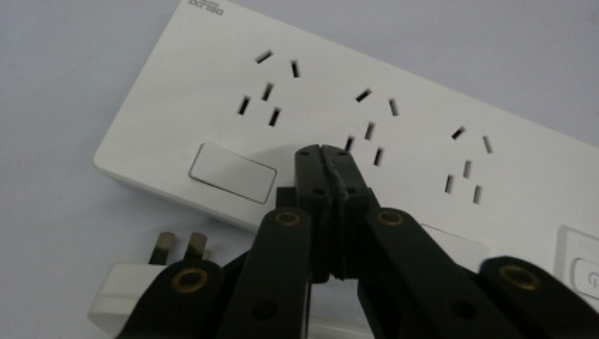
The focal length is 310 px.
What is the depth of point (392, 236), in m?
0.068
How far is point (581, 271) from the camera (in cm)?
11.9
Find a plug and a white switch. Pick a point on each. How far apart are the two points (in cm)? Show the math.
Plug: pixel (130, 278), depth ≈ 9.4 cm
White switch: pixel (228, 171), depth ≈ 11.2 cm
Difference in the image plane ≈ 4.2 cm
Depth difference = 11.2 - 9.4 = 1.8 cm
Straight-line distance = √(difference in the image plane² + depth difference²) = √(4.2² + 1.8²) = 4.6 cm
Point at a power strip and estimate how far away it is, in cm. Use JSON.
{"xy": [250, 91], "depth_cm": 12.1}
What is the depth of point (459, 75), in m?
0.166
